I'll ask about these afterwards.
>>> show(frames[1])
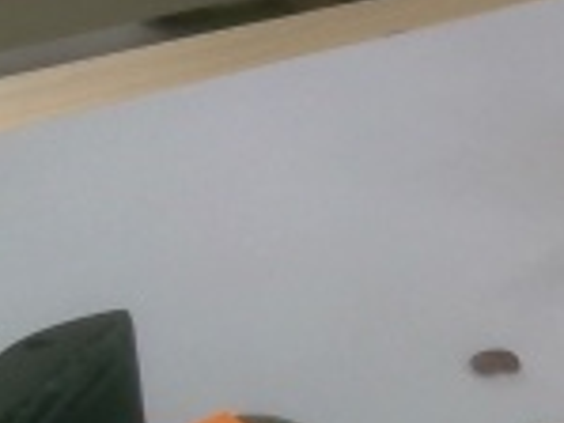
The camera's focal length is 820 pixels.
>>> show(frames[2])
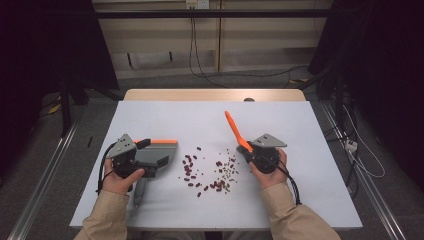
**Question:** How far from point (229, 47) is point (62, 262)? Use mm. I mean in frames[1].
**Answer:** 254 mm.

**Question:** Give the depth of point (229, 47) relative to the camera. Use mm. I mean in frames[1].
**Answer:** 530 mm.

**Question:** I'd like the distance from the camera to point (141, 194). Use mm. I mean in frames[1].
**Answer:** 347 mm.

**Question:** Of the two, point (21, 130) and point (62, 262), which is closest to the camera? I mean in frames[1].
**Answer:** Point (62, 262).

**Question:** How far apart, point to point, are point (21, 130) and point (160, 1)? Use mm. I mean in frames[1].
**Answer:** 1300 mm.

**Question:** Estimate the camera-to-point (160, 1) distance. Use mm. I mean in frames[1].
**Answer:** 1638 mm.

